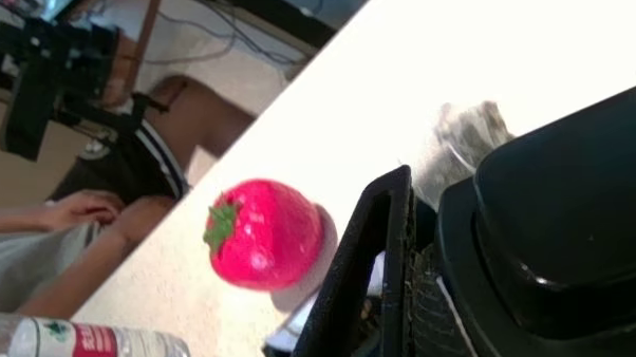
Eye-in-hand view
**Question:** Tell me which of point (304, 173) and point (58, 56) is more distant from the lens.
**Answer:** point (58, 56)

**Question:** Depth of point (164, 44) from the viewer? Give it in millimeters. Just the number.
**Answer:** 1497

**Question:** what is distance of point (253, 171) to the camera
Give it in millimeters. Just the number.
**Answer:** 579

